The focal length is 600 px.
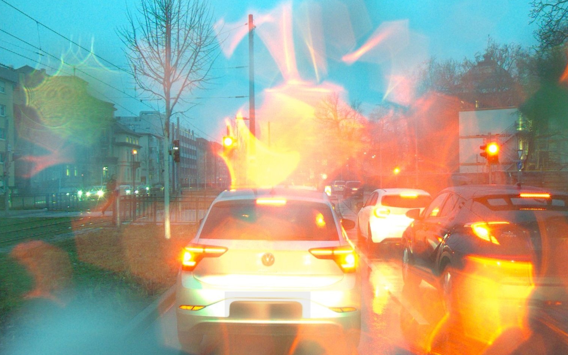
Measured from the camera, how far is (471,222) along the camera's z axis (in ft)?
20.7

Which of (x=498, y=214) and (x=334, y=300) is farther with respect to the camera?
(x=498, y=214)

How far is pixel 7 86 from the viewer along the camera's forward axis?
76379mm

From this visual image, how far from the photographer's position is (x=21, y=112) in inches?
3150

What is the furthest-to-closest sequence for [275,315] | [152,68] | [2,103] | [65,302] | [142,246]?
[2,103] > [152,68] > [142,246] > [65,302] > [275,315]

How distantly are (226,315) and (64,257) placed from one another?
7.72 m

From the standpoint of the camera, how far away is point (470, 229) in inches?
247

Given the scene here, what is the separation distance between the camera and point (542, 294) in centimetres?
593

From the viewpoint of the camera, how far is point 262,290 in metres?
5.09

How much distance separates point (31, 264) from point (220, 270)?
22.8ft

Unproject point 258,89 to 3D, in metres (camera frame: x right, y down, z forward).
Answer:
(-1.36, -4.41, 31.71)

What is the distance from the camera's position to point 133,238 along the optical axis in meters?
15.9

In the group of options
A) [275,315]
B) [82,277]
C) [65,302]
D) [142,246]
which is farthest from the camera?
[142,246]

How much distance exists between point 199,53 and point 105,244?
15.7 feet

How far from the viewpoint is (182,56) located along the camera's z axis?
14.2 metres

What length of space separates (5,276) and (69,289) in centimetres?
210

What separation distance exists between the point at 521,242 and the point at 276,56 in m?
26.5

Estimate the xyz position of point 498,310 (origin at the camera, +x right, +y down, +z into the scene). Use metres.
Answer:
(2.17, 1.28, 6.01)

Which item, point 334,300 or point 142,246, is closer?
point 334,300

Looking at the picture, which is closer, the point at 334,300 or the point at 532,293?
the point at 334,300

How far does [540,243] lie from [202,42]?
10.8 meters

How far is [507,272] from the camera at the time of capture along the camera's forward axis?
5.97 meters

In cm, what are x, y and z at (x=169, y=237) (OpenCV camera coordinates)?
(-275, 138, 1461)
